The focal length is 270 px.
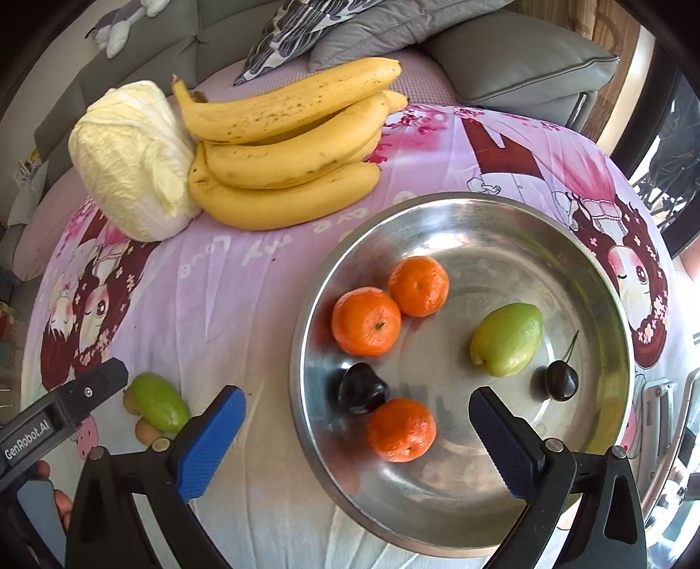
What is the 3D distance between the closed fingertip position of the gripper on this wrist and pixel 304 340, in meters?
0.04

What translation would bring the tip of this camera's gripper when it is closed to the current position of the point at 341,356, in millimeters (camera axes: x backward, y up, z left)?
(-31, 8, 9)

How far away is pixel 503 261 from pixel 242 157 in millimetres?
210

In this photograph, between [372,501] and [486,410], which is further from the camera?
[372,501]

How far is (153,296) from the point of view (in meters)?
0.20

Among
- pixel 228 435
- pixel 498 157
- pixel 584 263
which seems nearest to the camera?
pixel 228 435

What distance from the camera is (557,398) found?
0.13m

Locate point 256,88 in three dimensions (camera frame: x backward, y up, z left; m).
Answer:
(-0.330, 0.387, 0.174)

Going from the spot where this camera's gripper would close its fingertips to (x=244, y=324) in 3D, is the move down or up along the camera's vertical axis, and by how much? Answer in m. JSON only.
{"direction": "up", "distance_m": 0.025}

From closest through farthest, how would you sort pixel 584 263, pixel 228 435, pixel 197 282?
1. pixel 228 435
2. pixel 584 263
3. pixel 197 282

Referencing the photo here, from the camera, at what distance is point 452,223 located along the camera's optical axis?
17.5 centimetres

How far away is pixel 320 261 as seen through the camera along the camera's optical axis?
0.19 meters

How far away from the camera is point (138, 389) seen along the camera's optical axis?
142 mm

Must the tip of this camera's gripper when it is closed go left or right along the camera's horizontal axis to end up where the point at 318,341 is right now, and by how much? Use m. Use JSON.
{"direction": "left", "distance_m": 0.022}

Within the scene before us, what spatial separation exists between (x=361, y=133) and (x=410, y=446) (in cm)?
20.9

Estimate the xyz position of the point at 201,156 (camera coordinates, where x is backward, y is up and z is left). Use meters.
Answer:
(-0.176, 0.131, 0.132)

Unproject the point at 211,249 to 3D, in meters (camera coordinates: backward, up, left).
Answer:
(-0.206, 0.052, 0.125)

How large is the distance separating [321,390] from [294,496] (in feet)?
0.24

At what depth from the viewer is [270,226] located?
205 millimetres

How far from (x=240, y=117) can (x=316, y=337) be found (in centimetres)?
16.3

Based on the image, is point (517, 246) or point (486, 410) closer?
point (486, 410)

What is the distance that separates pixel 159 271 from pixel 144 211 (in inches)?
2.67

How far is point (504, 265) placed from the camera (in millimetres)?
177

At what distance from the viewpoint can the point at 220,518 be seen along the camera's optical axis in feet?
0.42

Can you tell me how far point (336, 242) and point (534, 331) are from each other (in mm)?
147

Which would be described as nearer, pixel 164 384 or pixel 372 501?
pixel 372 501

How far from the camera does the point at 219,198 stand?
187 millimetres
